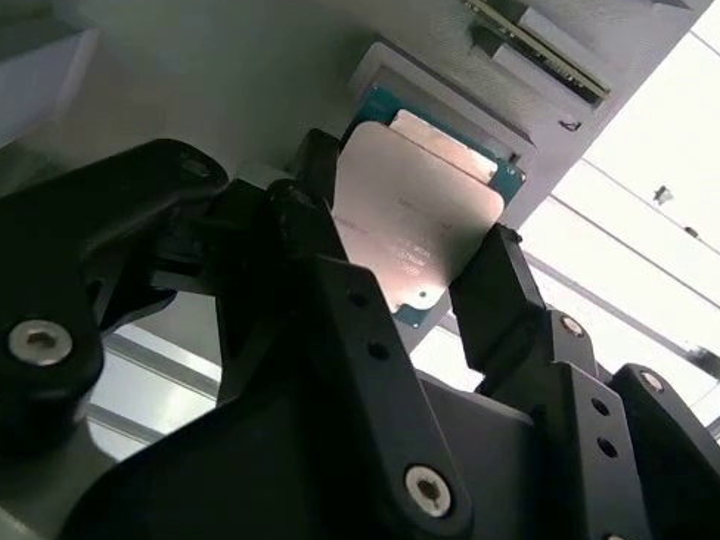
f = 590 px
[request] Please report how much more distance separates the camera from pixel (x=505, y=96) than from pixel (x=486, y=452). Measure in cm. Digits only.
[reply] 8.9
[request] Please report how much more distance separates the camera from pixel (x=620, y=180) than from the cpu at (x=416, y=211). Measure in cm. Digits only.
[reply] 5.0
[request] Please report how much more distance separates the camera from pixel (x=12, y=168) than from pixel (x=142, y=255). Measure in cm. Digits only.
[reply] 8.6
[request] Please report how much more distance separates the camera from pixel (x=645, y=384) than from pixel (x=36, y=267). Measure in cm. Digits only.
[reply] 3.7
[request] Estimate how far pixel (x=645, y=384) lies from the cpu at (x=416, y=211) in the physical scene. Measure in cm. Digits only.
[reply] 6.3
